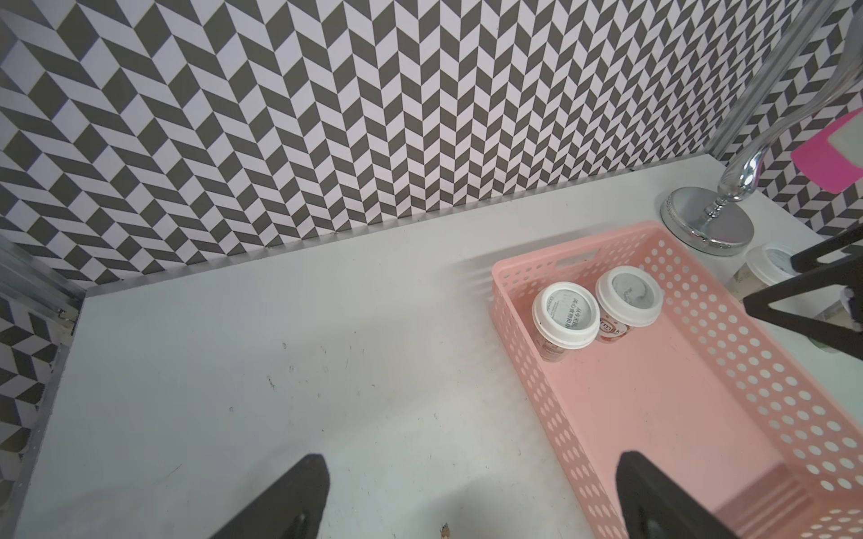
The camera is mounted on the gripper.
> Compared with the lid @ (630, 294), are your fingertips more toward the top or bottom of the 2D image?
bottom
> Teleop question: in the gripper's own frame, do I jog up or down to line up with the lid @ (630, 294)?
down
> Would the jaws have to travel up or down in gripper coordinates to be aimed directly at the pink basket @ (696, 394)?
down
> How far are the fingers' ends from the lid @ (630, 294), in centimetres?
33.5 centimetres
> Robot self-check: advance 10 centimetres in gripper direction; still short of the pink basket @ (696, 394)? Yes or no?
yes
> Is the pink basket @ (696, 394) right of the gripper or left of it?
right
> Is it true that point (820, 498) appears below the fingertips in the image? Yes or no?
yes
